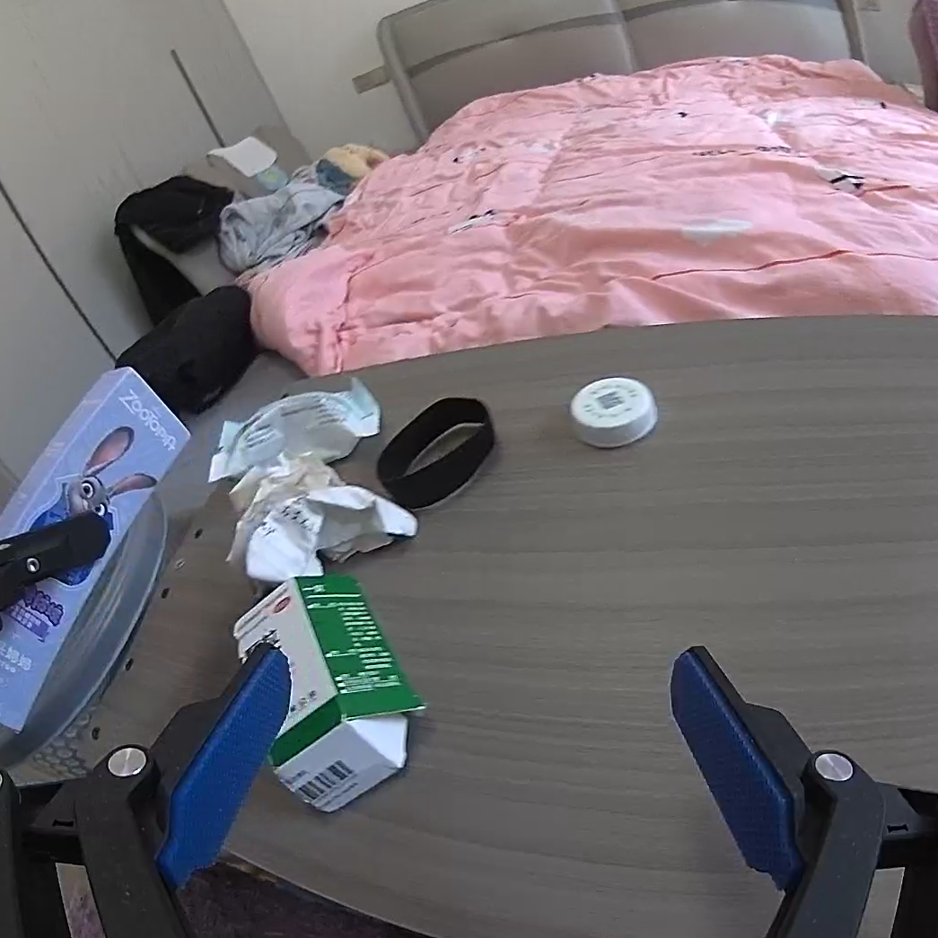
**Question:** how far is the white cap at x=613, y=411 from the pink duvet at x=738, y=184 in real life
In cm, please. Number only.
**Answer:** 60.1

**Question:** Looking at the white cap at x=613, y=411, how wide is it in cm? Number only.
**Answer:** 3.9

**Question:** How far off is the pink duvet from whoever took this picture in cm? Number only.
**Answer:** 60.0

